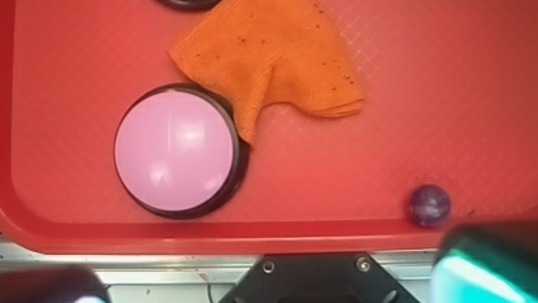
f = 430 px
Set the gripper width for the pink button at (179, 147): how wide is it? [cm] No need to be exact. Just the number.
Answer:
7
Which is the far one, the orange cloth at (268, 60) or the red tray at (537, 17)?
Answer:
red tray
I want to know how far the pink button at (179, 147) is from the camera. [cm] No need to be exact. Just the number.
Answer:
25
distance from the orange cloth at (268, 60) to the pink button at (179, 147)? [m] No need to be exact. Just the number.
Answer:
0.07
